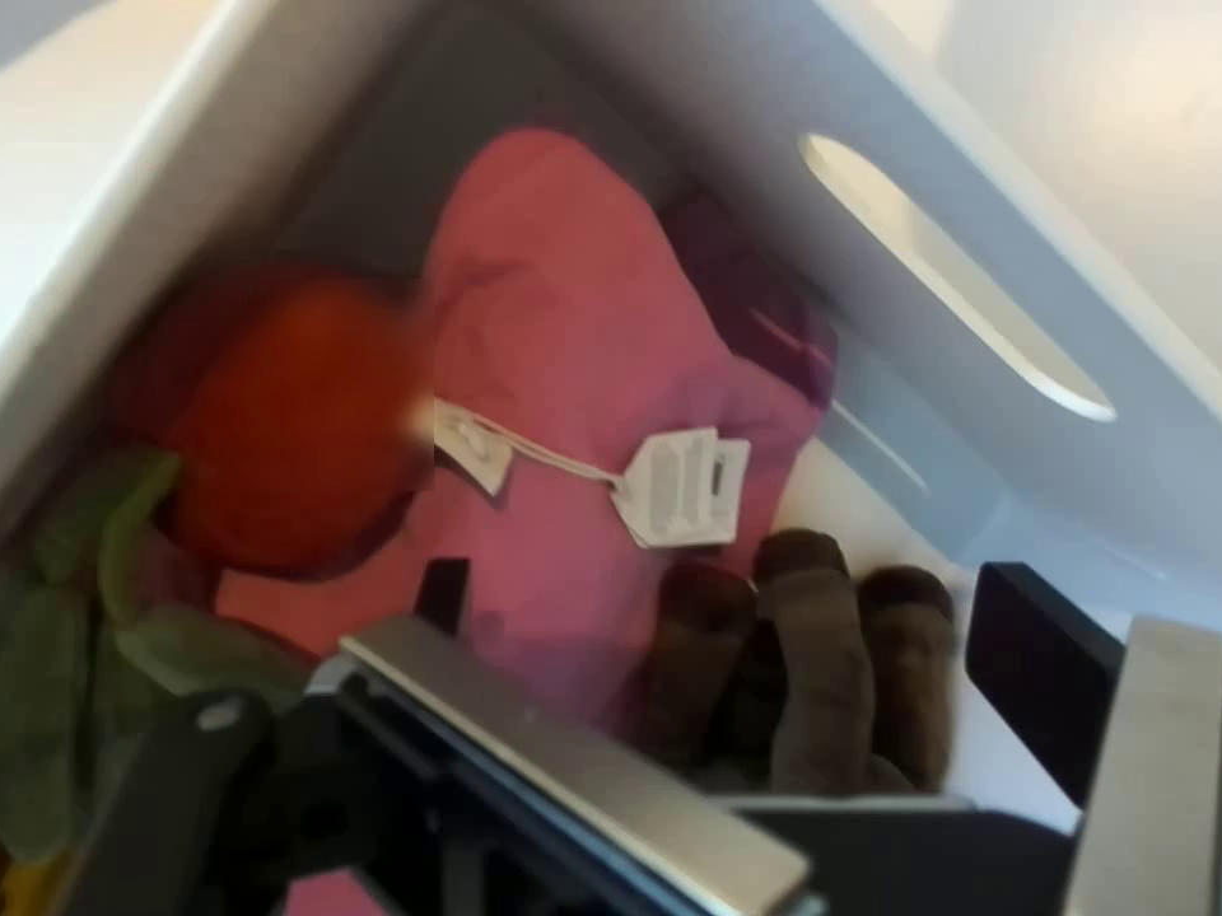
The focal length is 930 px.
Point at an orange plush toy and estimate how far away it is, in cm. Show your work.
Pixel: (270, 379)
Edges: (260, 567), (276, 265)
Apparent size = √((276 - 260)² + (567 - 265)²) = 302 px
Physical size ≈ 7.8 cm
Depth = focal length × physical size / apparent size = 930 × 7.8 / 302 = 24.0 cm
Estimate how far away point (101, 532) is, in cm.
22.9
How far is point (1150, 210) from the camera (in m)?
0.327
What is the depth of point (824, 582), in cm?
31.7
